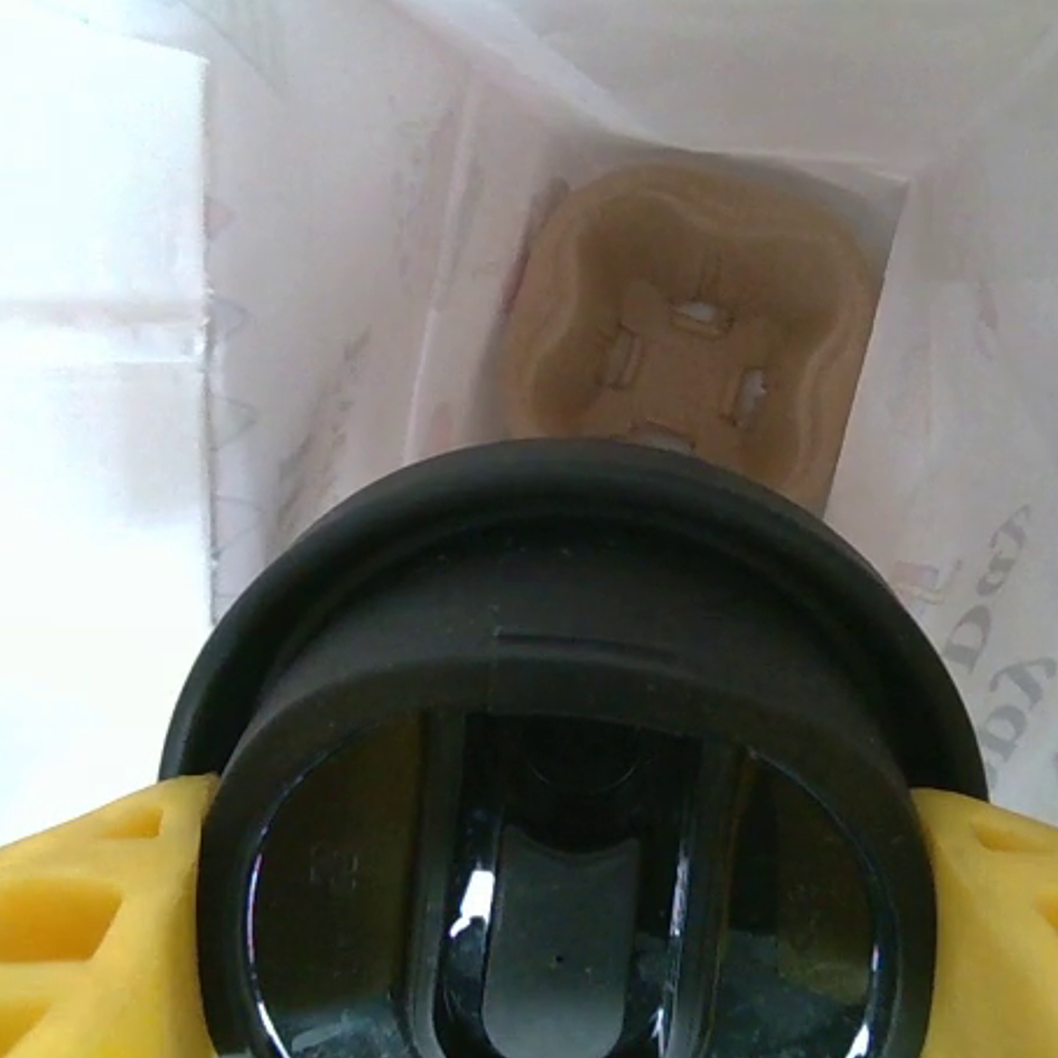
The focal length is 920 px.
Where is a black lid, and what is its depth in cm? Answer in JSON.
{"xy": [458, 680], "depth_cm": 6.9}
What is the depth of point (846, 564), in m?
0.086
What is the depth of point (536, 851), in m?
0.082
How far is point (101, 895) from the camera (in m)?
0.070
